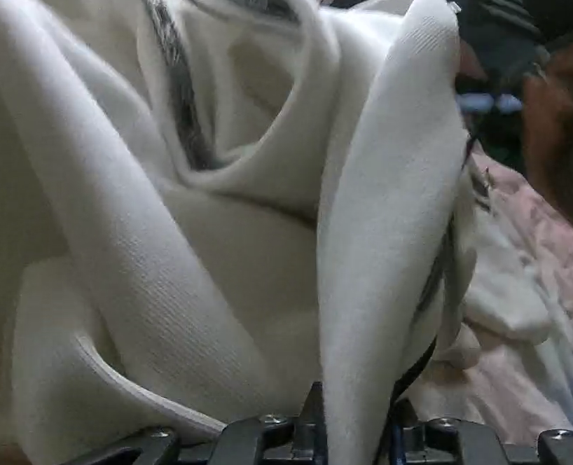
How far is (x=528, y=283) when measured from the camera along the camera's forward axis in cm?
41.1

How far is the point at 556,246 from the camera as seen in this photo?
1.719ft

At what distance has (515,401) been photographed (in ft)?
0.986

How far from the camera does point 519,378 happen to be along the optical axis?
0.322 metres

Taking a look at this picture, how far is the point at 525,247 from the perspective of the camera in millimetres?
471

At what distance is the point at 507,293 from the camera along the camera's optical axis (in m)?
0.379

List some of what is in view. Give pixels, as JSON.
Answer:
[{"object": "white garment", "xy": [75, 178]}]

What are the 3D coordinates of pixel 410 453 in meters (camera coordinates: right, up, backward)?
(0.024, -0.044, -0.095)

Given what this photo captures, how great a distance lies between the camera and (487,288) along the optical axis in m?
0.363

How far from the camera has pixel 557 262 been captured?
0.499 m
